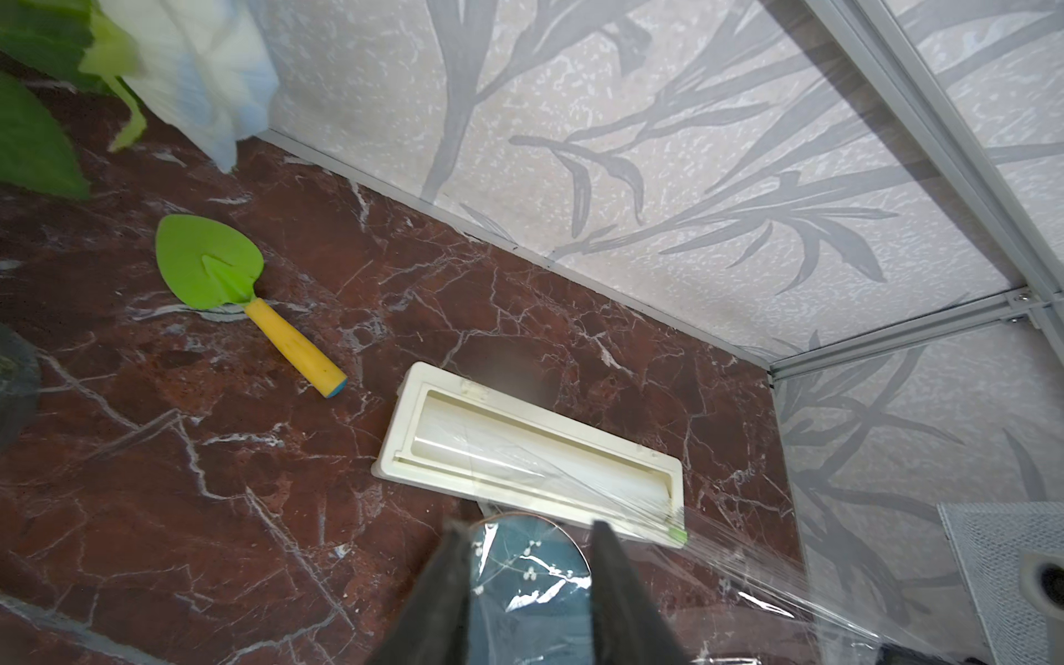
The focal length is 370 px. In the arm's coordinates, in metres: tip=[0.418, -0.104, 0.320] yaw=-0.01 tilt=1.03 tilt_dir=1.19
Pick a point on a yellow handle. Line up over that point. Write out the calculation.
Yellow handle: at (293, 344)
Spot straight below the gripper: (354, 530)
Error right in the picture ≈ -0.080 m
Error up in the picture ≈ 0.139 m
Picture right, in the arm's axes = (cos(yaw), sin(yaw)) = (cos(-0.01), sin(-0.01)) = (1.000, -0.010)
Picture up, in the arm's axes = (-sin(yaw), cos(yaw)) = (0.010, 1.000)
Move = error right × picture right + error up × picture up = -0.080 × (1.000, -0.010) + 0.139 × (0.010, 1.000) = (-0.079, 0.140) m
Goal = tip + move = (0.418, -0.104) + (-0.079, 0.140) = (0.339, 0.036) m
Length of the move = √((-0.079)² + 0.140²) = 0.161 m
Lined up already (within 0.02 m)? 0.161 ≥ 0.02, so no
